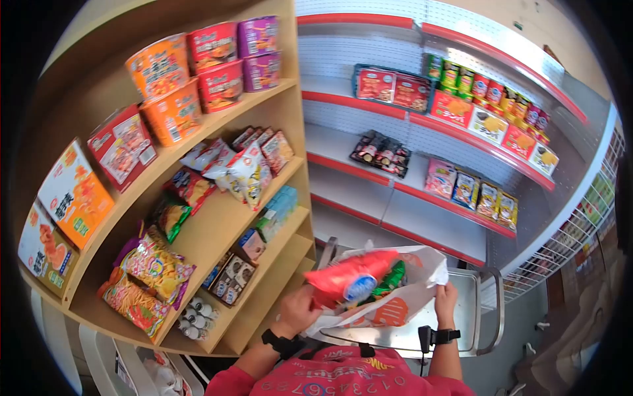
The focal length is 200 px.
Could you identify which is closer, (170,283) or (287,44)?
(170,283)

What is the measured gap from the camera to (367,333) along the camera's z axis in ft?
2.967

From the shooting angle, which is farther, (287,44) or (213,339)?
(213,339)

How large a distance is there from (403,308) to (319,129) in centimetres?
113.2

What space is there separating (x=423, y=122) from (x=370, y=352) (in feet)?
2.347

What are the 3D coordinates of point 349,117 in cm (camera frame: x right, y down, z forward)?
(15.0, -48.6, 107.3)

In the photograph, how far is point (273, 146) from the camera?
26.31 inches

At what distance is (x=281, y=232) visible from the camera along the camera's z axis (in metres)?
0.926

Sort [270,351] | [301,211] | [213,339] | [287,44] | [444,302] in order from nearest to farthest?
1. [270,351]
2. [444,302]
3. [287,44]
4. [213,339]
5. [301,211]

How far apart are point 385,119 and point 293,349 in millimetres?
1061

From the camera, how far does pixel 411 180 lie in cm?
83.0

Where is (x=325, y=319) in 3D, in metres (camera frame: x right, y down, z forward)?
(0.006, 0.331, 0.509)

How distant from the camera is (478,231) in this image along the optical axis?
94.6 cm

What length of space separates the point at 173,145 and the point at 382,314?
2.351 ft

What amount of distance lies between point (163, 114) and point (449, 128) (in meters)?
0.828

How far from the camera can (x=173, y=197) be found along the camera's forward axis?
54.9 centimetres

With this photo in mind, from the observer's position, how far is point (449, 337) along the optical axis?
1.019 ft

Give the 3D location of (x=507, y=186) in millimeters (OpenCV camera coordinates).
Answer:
(1041, -98, 780)

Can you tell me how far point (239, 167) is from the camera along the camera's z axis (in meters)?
0.515

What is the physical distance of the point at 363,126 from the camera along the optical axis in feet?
3.501

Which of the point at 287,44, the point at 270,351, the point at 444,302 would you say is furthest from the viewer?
the point at 287,44

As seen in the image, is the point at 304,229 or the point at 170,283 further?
the point at 304,229

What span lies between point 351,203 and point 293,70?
2.846 ft
